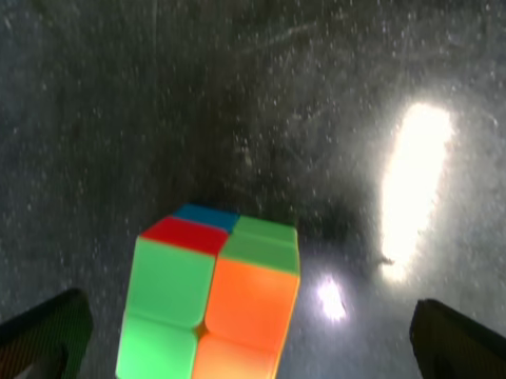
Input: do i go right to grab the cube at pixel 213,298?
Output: no
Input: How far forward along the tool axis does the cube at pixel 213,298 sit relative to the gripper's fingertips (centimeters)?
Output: 0.6
